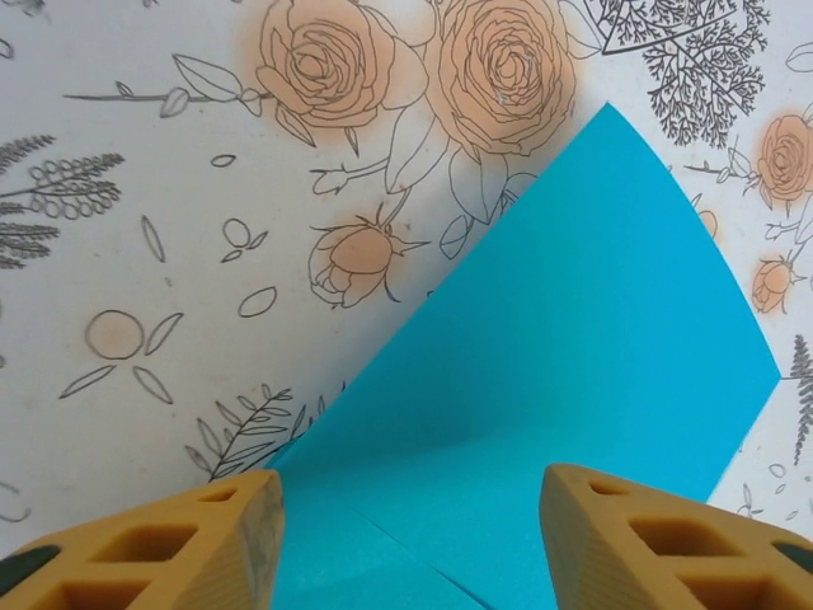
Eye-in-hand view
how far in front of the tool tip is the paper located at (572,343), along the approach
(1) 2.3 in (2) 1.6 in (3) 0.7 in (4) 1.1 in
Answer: (2)
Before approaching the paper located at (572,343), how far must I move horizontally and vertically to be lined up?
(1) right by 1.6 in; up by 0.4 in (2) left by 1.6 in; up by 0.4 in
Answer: (1)
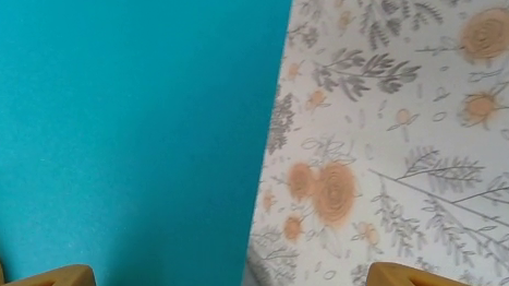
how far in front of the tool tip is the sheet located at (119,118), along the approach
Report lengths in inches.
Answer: 0.6 in
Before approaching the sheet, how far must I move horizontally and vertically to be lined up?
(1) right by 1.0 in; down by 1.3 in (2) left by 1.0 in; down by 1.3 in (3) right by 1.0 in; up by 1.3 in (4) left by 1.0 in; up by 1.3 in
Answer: (4)
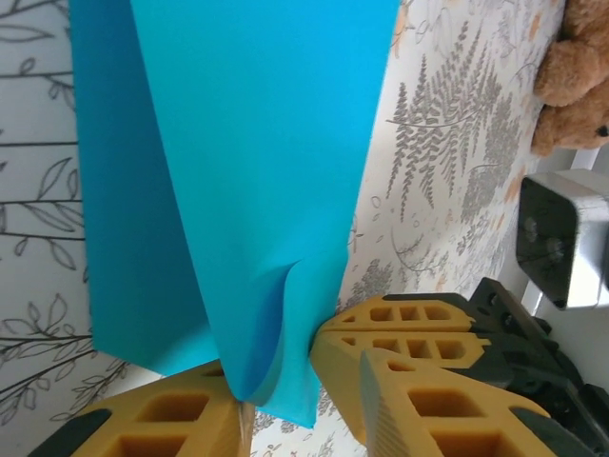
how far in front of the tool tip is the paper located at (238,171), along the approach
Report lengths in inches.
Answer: 0.7 in
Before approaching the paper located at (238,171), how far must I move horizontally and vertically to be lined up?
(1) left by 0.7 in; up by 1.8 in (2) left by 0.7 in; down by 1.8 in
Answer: (1)
